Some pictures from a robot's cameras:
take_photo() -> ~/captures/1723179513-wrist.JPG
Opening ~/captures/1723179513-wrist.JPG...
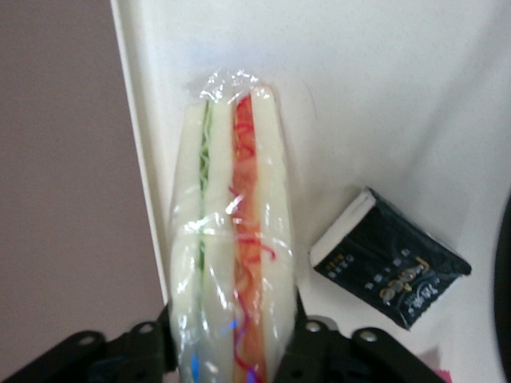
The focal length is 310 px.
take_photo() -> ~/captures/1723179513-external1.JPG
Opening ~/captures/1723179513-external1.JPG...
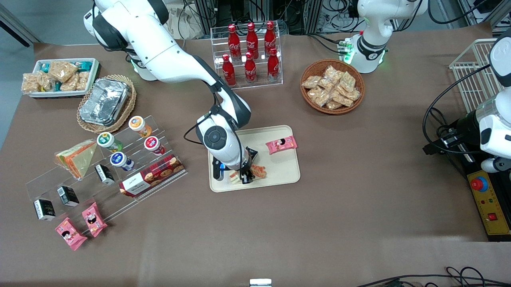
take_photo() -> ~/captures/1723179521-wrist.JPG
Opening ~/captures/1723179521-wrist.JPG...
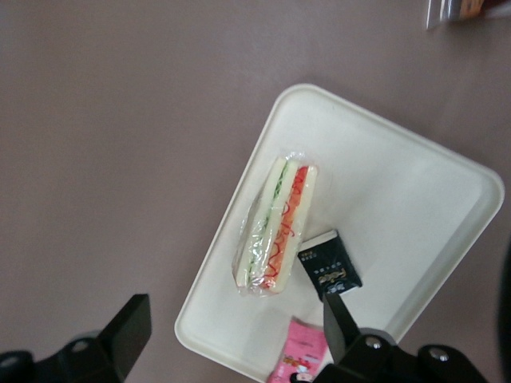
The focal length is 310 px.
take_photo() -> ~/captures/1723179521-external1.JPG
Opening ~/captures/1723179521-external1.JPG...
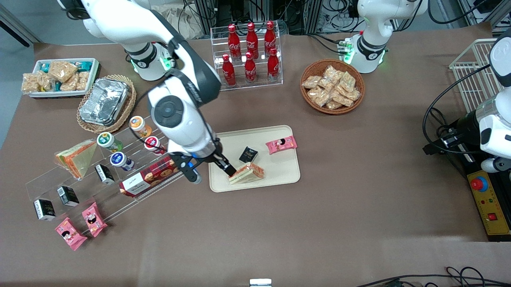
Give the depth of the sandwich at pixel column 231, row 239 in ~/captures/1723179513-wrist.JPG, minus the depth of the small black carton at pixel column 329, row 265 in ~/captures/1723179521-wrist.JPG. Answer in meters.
-0.22
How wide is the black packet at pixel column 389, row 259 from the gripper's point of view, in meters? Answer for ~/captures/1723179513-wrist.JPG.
0.07
